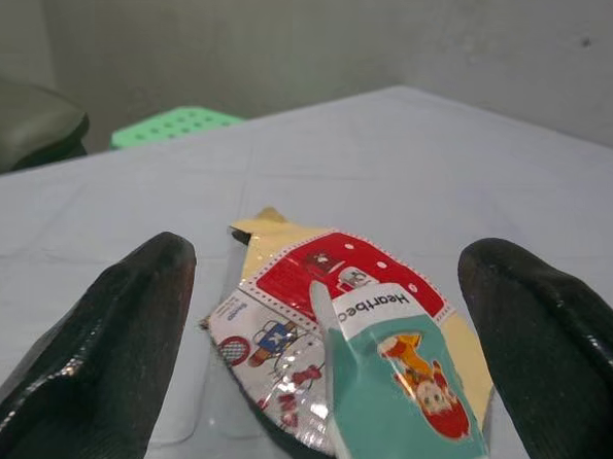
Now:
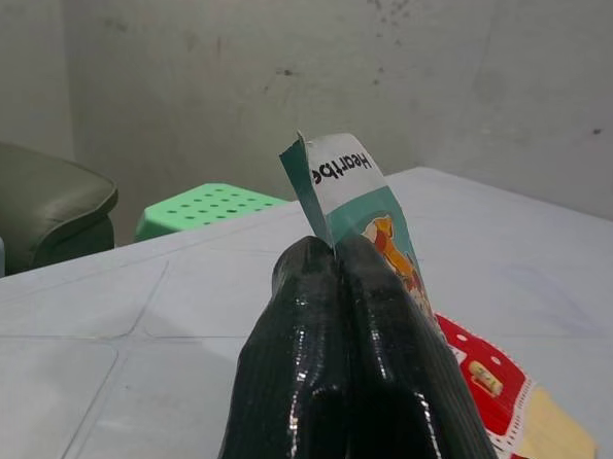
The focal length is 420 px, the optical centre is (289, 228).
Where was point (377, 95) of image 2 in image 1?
[354, 6]
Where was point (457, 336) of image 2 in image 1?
[345, 245]
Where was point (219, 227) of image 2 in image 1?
[149, 147]
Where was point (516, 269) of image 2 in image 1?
[458, 188]
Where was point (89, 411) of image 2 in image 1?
out of view
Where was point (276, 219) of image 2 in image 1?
[214, 139]
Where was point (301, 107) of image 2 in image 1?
[274, 22]
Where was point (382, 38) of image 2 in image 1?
out of view
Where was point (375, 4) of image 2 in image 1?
out of view
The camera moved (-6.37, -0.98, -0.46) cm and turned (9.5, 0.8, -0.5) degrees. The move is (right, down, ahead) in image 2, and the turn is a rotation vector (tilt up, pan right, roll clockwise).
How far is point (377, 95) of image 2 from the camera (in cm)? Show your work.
In image 1: (354, 6)
Lens distortion: small
With the camera's turn undone = (354, 6) rotated by (-9.5, -0.8, 0.5) degrees = (345, 89)
Parallax in x = 345 - 377 = -32 px
Pixels from centre = 345 - 289 = 56 px
Depth = (focal length × move right - pixels from centre × move ahead) / parallax = (420 × (-6.37) - 56 × (-0.46)) / (-32) = (-2675.4 - (-25.76)) / (-32) = -2649.64 / (-32) = 82.8 cm
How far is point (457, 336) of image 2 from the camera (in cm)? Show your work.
In image 1: (345, 245)
Lens distortion: small
With the camera's turn undone = (345, 245) rotated by (-9.5, -0.8, 0.5) degrees = (340, 316)
Parallax in x = 340 - 457 = -117 px
Pixels from centre = 340 - 289 = 51 px
Depth = (focal length × move right - pixels from centre × move ahead) / parallax = (420 × (-6.37) - 51 × (-0.46)) / (-117) = (-2675.4 - (-23.46)) / (-117) = -2651.94 / (-117) = 22.7 cm
